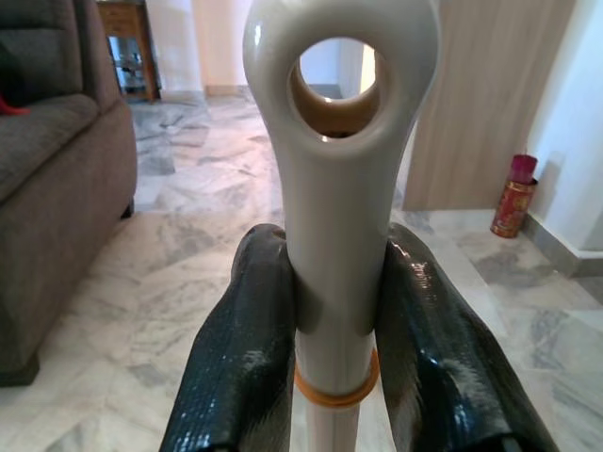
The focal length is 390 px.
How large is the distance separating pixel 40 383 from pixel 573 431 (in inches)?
47.40

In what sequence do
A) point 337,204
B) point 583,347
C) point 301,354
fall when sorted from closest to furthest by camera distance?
point 337,204 < point 301,354 < point 583,347

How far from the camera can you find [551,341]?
1010 mm

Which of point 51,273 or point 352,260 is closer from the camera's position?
point 352,260

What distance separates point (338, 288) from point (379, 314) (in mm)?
15

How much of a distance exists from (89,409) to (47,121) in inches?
26.70

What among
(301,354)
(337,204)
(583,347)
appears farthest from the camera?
(583,347)

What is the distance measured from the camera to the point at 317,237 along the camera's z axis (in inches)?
2.81

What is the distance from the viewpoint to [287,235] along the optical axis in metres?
0.080

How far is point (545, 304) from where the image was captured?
1.126m

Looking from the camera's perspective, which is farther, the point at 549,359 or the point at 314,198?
the point at 549,359

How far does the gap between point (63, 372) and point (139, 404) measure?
8.91 inches

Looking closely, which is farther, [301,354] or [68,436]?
[68,436]

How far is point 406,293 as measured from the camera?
72mm

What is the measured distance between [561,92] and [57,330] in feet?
5.497

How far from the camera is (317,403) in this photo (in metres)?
0.108

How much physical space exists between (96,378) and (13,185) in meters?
0.479

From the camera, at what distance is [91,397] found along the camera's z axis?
0.882 meters

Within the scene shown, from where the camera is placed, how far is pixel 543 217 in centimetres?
133.9

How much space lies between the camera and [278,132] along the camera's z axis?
0.064m

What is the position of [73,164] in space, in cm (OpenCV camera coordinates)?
(-58.5, -15.5, 97.0)

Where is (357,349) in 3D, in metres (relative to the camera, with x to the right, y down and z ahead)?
(0.013, 0.030, 0.093)

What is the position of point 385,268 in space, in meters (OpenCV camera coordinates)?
(0.018, 0.009, 0.084)
